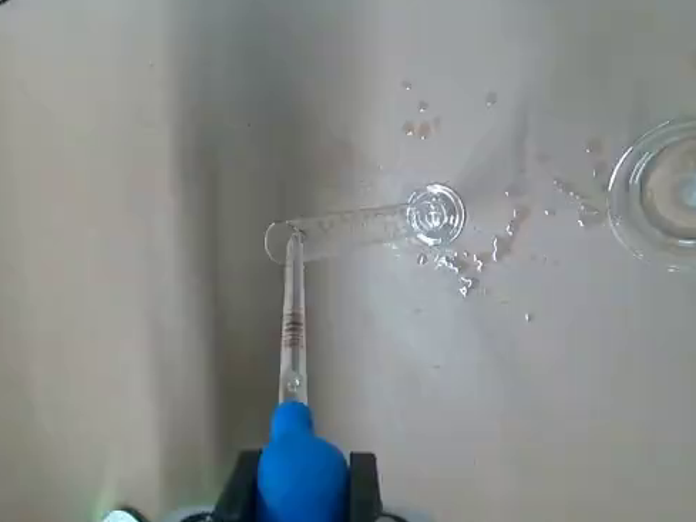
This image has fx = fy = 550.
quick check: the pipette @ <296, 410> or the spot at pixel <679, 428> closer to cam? The pipette @ <296, 410>
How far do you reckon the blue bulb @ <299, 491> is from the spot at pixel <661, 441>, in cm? 45.0cm
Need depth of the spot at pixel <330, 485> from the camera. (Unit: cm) 13.0cm
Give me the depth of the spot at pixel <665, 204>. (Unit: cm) 44.0cm
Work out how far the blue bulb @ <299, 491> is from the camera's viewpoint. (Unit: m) 0.127m
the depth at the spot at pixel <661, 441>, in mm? 465mm
